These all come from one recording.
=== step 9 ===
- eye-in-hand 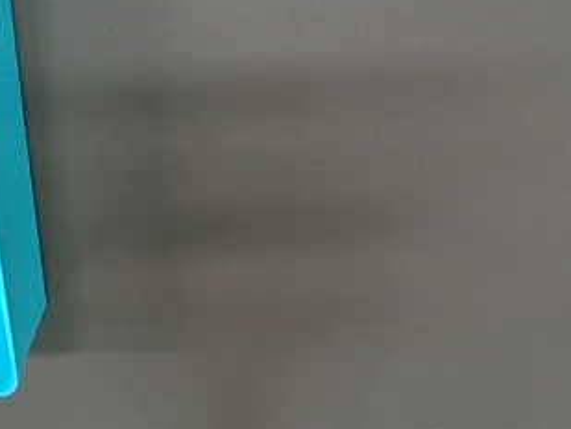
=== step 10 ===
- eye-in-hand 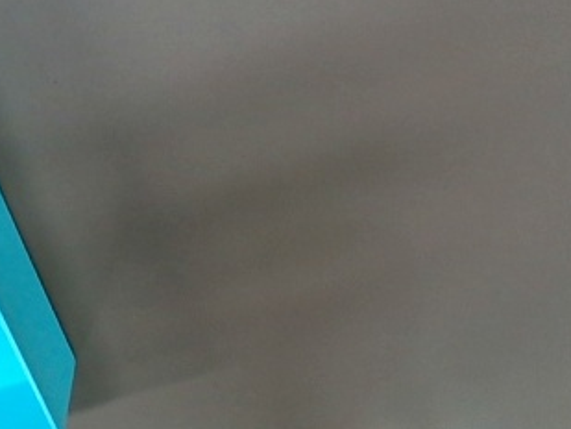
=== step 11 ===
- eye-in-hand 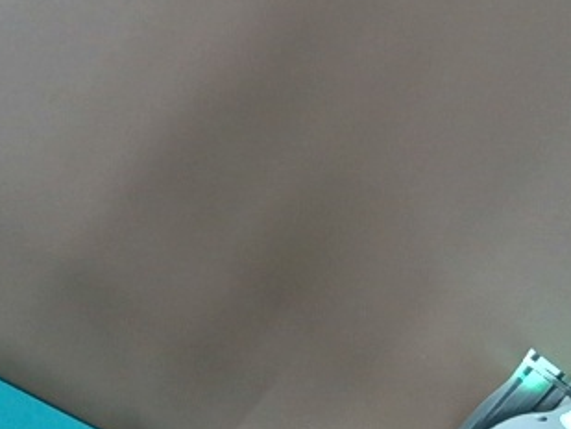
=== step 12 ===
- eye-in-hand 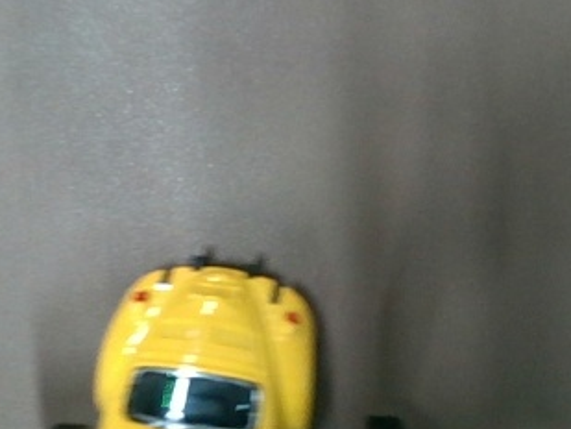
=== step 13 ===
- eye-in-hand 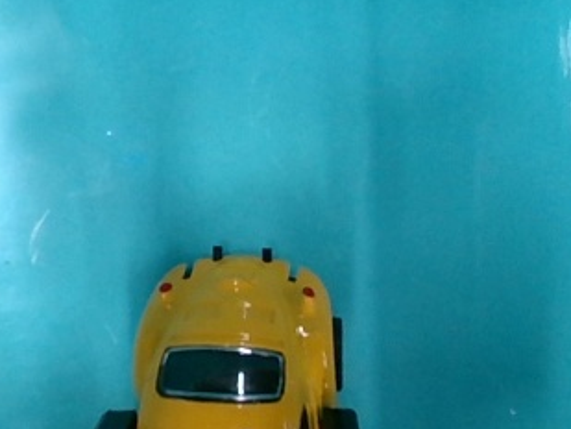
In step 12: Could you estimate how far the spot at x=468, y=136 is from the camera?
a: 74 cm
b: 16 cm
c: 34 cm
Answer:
b: 16 cm
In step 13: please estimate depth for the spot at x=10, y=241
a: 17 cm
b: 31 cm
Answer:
a: 17 cm
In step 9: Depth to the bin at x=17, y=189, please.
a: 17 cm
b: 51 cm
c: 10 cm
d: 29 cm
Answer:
b: 51 cm
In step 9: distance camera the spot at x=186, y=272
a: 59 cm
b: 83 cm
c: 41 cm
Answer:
a: 59 cm
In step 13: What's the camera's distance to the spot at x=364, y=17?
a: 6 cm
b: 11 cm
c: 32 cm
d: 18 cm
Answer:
d: 18 cm
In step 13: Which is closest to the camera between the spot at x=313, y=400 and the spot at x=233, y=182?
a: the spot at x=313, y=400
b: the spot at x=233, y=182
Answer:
a: the spot at x=313, y=400
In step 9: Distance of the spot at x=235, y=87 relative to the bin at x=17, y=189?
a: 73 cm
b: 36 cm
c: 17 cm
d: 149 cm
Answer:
c: 17 cm
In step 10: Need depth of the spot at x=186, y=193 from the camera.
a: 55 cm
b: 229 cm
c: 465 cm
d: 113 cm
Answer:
a: 55 cm
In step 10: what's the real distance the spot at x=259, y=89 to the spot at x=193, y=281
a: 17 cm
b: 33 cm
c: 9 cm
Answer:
a: 17 cm
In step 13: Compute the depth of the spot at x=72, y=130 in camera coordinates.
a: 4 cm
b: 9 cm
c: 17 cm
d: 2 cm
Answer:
c: 17 cm
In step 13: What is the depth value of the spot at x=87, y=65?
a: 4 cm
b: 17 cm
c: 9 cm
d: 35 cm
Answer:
b: 17 cm
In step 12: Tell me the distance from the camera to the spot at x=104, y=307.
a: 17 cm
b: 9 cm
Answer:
a: 17 cm
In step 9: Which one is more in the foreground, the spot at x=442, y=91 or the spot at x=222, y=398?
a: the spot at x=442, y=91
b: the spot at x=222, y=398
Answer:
a: the spot at x=442, y=91
